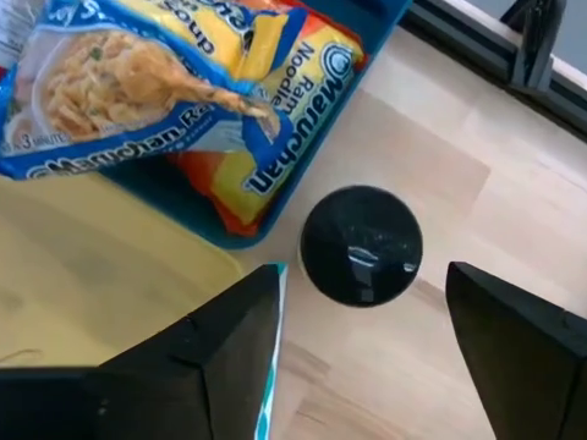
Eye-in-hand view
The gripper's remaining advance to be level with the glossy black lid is 0.038 metres.
